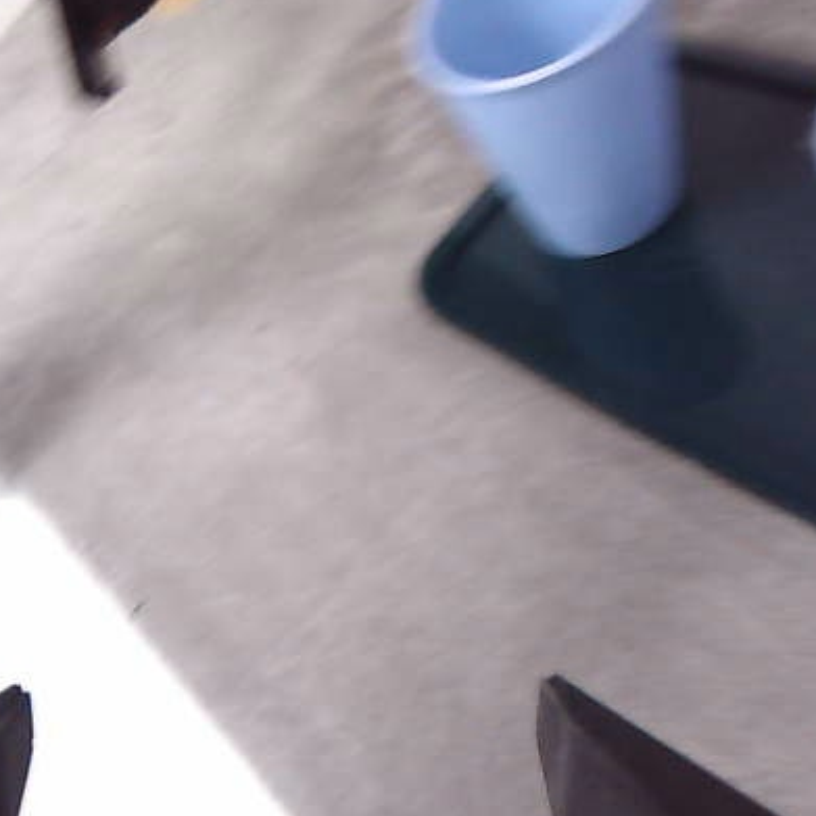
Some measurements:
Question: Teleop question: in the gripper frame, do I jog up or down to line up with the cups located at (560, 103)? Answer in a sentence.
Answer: For pointing at the cups located at (560, 103), the required vertical shift in the end effector's frame is up.

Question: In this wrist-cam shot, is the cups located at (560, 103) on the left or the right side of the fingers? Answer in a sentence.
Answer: To center on the cups located at (560, 103), the arm must translate right.

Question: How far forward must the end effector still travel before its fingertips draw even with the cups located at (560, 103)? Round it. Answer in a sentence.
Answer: In the pointing direction, the distance still to close between the jaws and the cups located at (560, 103) is 9 inches.

